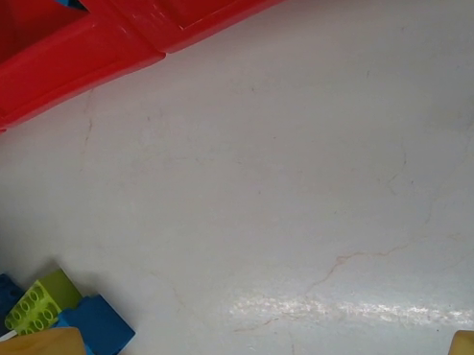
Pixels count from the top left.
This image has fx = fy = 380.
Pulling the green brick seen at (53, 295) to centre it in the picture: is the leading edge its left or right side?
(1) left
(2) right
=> (2)
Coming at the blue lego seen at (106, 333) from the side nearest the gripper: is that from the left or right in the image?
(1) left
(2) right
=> (2)
